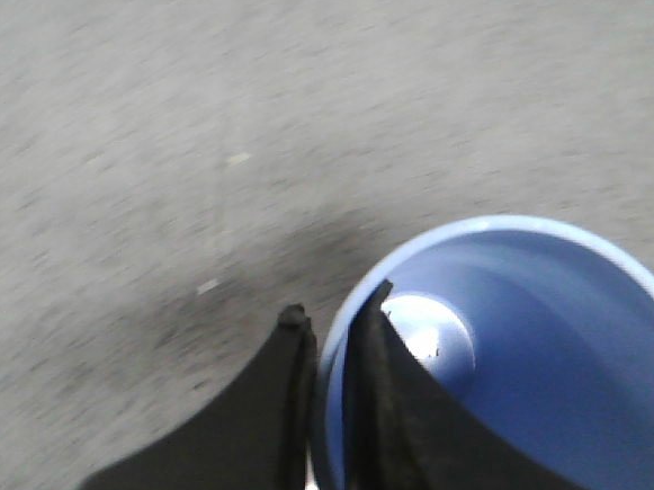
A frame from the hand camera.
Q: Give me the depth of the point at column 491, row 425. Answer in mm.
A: 180 mm
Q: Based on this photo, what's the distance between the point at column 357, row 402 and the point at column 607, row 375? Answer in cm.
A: 7.2 cm
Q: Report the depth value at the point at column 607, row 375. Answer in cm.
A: 13.6 cm
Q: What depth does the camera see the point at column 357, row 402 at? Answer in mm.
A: 102 mm
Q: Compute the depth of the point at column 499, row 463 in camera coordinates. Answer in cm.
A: 6.8 cm
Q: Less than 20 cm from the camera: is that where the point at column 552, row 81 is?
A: no
